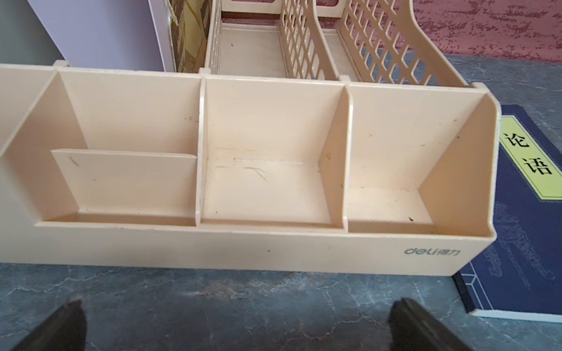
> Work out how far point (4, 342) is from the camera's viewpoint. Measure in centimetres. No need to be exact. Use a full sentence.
Looking through the camera, point (4, 342) is about 16 cm away.
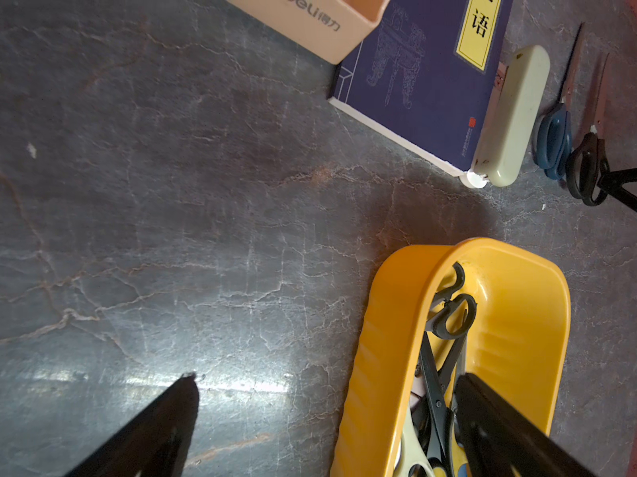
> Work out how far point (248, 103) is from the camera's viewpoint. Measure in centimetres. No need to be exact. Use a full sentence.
Looking through the camera, point (248, 103) is about 16 cm away.
